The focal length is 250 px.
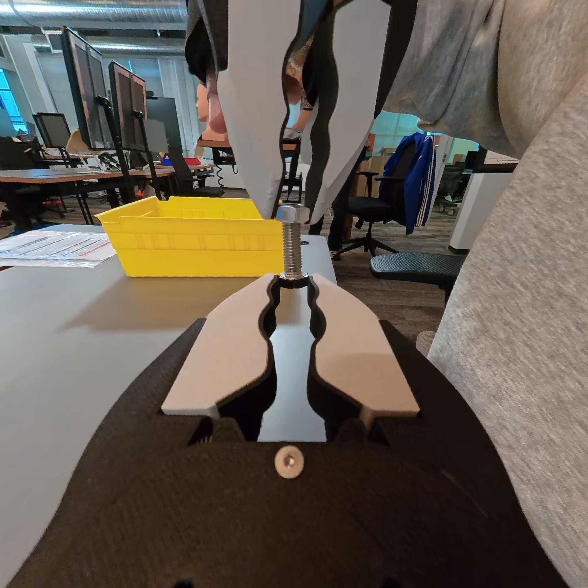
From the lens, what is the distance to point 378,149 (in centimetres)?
489.2

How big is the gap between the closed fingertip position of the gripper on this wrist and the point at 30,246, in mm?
697

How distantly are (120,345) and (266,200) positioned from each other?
0.859ft

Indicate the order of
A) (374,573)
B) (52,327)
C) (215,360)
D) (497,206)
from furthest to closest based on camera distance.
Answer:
(52,327) → (497,206) → (215,360) → (374,573)

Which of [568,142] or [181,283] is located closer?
[568,142]

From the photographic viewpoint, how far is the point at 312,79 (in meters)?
0.13

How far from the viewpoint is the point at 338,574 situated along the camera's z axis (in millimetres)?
37

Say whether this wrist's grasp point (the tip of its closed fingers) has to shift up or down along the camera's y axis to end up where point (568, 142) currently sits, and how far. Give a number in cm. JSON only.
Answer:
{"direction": "up", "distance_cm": 9.6}

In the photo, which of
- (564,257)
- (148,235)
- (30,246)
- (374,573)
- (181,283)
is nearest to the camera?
(374,573)

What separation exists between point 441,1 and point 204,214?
1.582 ft

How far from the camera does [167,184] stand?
11.746 feet

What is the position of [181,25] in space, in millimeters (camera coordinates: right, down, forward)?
(-1748, -4173, 3831)

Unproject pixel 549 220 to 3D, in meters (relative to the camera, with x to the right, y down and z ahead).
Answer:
(0.180, -0.052, 0.174)

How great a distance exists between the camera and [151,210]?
51.3cm

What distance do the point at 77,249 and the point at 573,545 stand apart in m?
0.76

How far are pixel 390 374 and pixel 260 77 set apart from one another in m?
0.12

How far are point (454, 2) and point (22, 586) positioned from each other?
37.9 centimetres

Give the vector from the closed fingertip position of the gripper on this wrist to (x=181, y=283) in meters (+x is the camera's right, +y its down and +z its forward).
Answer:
(-0.186, -0.009, 0.267)

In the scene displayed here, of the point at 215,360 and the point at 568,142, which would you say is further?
the point at 568,142

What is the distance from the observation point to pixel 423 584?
0.120 feet

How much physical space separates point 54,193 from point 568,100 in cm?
257.0

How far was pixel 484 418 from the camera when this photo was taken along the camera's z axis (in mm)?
162

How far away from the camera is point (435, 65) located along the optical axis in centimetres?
23.7

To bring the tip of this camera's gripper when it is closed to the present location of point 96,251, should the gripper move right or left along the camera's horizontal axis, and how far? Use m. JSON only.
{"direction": "left", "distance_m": 0.416}

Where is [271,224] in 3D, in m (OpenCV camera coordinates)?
(-0.034, -0.107, 0.377)

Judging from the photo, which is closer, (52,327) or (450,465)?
(450,465)

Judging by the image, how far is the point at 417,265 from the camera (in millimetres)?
412
